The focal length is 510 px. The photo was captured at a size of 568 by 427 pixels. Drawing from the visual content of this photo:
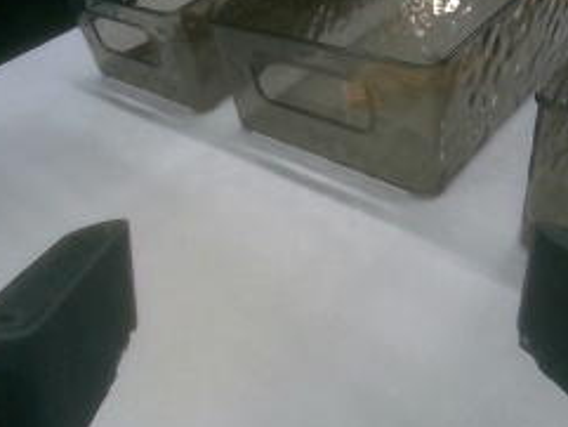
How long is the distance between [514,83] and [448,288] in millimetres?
134

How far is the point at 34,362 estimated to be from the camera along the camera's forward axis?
2.48 inches

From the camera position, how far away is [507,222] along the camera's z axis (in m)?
0.246

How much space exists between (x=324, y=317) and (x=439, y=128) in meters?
0.101

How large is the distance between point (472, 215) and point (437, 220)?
1.7cm

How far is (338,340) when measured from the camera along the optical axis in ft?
0.707

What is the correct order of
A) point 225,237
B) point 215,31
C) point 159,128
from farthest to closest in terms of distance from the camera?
point 159,128 → point 215,31 → point 225,237

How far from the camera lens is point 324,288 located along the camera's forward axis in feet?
0.777

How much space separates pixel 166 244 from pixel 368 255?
11.0 centimetres

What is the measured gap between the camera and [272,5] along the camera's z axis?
333 millimetres

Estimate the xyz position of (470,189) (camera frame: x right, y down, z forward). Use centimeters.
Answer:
(9.7, -1.2, 26.6)

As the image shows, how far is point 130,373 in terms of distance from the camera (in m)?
0.221

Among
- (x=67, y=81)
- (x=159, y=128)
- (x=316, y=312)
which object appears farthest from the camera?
(x=67, y=81)

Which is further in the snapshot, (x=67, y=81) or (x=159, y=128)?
(x=67, y=81)

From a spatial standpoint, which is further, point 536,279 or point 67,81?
point 67,81

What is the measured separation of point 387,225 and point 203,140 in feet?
0.491

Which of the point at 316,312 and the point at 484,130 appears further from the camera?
the point at 484,130

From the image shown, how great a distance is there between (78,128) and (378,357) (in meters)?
0.295

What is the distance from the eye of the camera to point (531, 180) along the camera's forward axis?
208 mm

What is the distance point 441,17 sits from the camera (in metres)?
0.411

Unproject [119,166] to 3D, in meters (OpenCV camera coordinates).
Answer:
(-0.111, -0.032, 0.343)

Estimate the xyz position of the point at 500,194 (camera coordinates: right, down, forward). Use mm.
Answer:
(110, -10, 260)

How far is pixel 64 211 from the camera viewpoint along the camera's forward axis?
317mm
